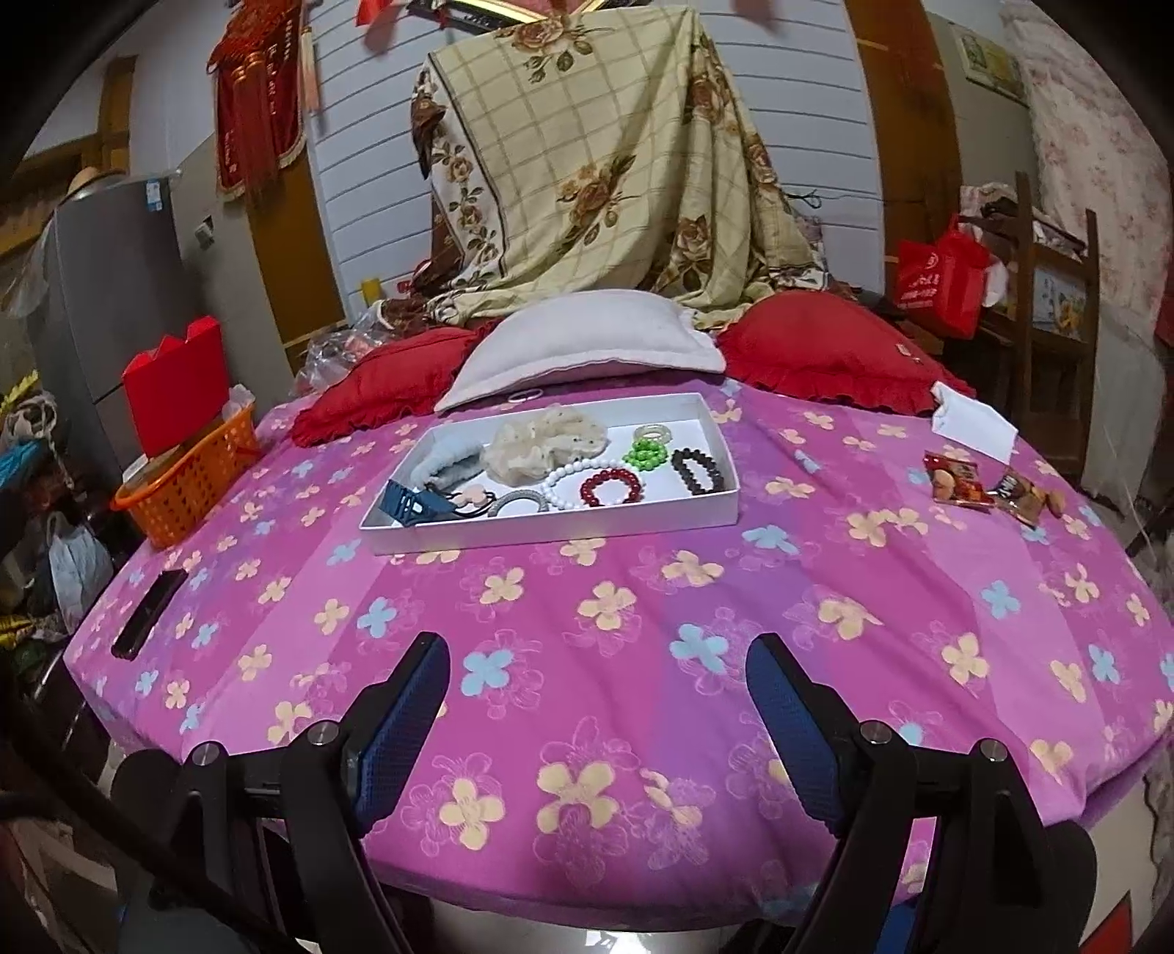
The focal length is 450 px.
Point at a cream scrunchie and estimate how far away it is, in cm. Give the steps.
Position in the image: (547, 445)
Edge pixels: (484, 468), (595, 418)
Size in pixels = sqrt((595 - 484)^2 + (468 - 418)^2) = 122 px
Real size: about 13.0 cm
Distance = focal length * real size / size in pixels = 450 * 13.0 / 122 = 48.0 cm
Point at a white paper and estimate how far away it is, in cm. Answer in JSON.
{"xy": [973, 426], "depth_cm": 39.4}
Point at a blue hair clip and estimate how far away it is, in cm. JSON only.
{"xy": [412, 503], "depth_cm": 36.4}
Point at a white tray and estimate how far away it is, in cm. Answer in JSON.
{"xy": [558, 527], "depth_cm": 36.1}
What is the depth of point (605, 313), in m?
0.62
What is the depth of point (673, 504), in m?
0.34
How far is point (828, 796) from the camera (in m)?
0.06
